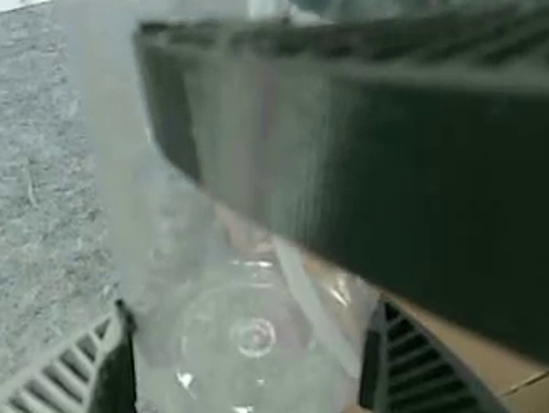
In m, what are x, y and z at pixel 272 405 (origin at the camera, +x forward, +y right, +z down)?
(0.126, 0.000, 0.033)

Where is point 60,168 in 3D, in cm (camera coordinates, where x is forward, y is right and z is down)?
(31.5, -9.1, -1.6)

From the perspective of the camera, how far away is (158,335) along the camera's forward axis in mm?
126

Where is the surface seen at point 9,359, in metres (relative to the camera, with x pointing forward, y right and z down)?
(0.249, -0.090, 0.052)

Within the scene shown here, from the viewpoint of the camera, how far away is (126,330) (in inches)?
4.60

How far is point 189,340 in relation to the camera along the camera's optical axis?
0.415 feet

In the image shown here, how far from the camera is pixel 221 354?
0.416 ft

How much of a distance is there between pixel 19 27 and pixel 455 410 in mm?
356

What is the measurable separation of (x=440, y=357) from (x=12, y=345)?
0.184 meters

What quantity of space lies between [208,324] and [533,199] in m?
0.081

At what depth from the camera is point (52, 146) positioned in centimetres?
32.4

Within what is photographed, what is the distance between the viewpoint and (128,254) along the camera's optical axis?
0.281 meters

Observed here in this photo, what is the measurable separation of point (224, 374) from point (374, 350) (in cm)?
2.6

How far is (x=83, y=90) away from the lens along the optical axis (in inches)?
13.90

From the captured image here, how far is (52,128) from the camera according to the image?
33.3 centimetres

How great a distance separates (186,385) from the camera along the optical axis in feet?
0.411
